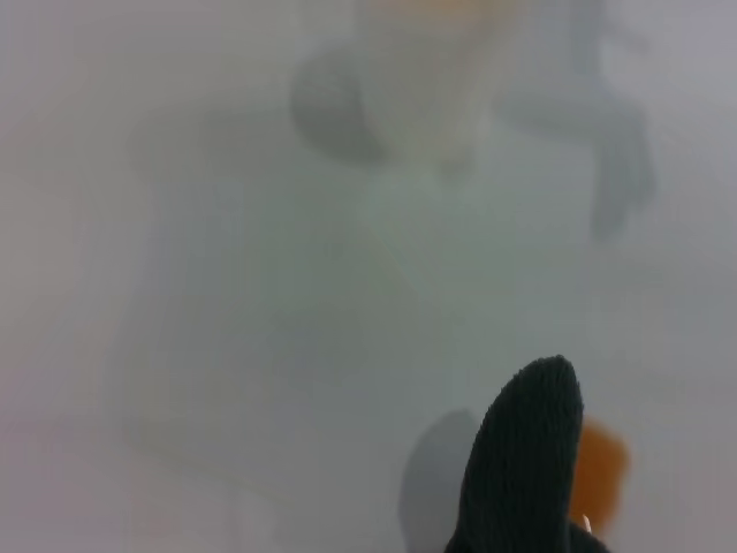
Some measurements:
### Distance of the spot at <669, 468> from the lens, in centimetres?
24.8 cm

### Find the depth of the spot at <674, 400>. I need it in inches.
10.2 in

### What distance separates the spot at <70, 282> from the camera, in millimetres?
273 mm

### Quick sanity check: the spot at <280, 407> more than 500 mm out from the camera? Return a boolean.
false

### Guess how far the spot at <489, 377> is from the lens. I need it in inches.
10.3 in

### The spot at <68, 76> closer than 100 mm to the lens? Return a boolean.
false

